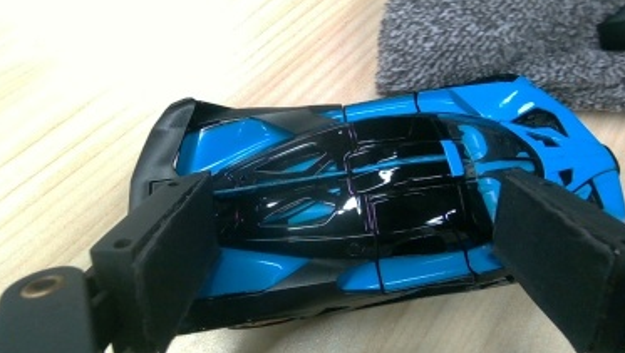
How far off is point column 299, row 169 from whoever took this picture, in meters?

Its depth is about 0.096 meters.

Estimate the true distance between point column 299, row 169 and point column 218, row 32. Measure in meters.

Just about 0.111 meters.

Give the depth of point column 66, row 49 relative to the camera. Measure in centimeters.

Looks like 17.2 centimeters.

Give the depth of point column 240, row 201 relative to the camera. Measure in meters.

I'd estimate 0.094 meters.

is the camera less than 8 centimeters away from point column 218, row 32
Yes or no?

no

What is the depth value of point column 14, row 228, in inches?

Its depth is about 5.3 inches.

